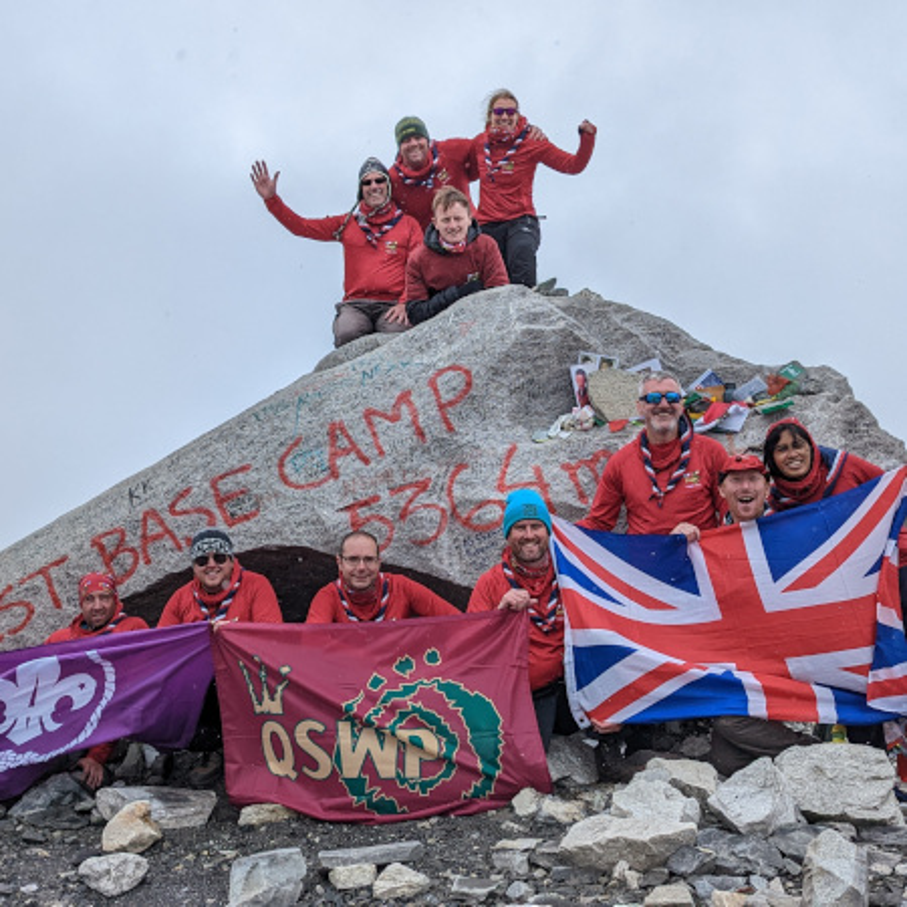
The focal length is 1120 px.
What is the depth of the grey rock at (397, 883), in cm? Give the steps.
Opposite edges: (372, 884), (430, 882)
Physical size: about 28.1 cm
Size in pixels = sqrt((430 - 372)^2 + (884 - 882)^2) = 58 px
Depth = focal length * physical size / size in pixels = 1120 * 28.1 / 58 = 542.6 cm
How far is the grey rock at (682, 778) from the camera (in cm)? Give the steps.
Opposite edges: (654, 757), (713, 793)
Physical size: about 37.7 cm
Size in pixels = sqrt((713 - 654)^2 + (793 - 757)^2) = 69 px
Depth = focal length * physical size / size in pixels = 1120 * 37.7 / 69 = 611.9 cm
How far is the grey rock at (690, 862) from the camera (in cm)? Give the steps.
Opposite edges: (666, 866), (715, 855)
Physical size: about 23.5 cm
Size in pixels = sqrt((715 - 666)^2 + (866 - 855)^2) = 50 px
Depth = focal length * physical size / size in pixels = 1120 * 23.5 / 50 = 526.4 cm
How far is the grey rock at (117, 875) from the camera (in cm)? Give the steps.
Opposite edges: (79, 875), (149, 865)
Physical size: about 38.2 cm
Size in pixels = sqrt((149 - 79)^2 + (875 - 865)^2) = 71 px
Depth = focal length * physical size / size in pixels = 1120 * 38.2 / 71 = 602.6 cm
